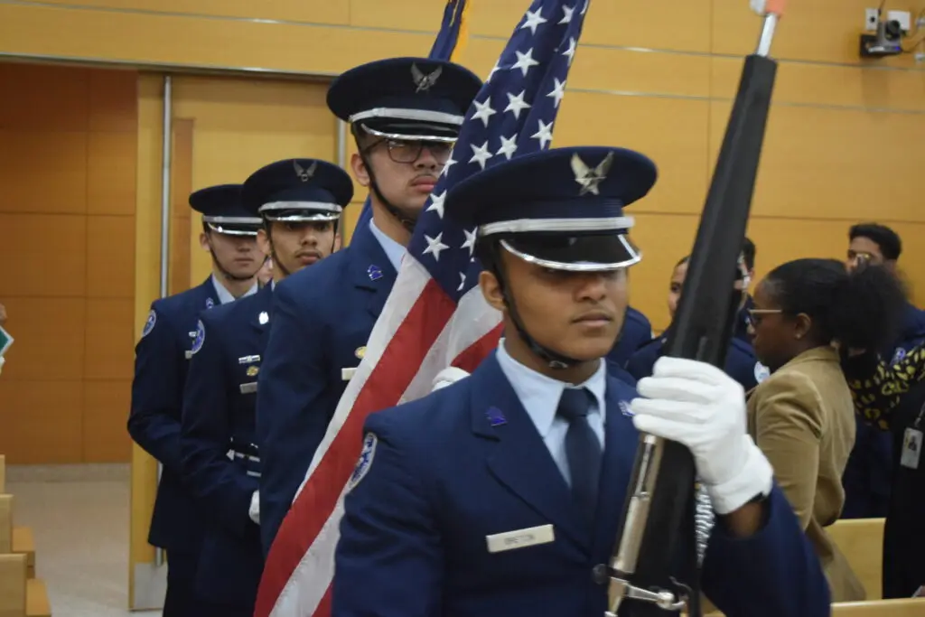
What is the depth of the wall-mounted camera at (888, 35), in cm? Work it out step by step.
Edge pixels: (861, 34), (908, 34)
Real span ≈ 24.8 cm
Span in the image = 908 − 861 = 47 px
Focal length ≈ 1220 px
Distance = focal length × real span / span in the image = 1220 × 24.8 / 47 = 643.7 cm
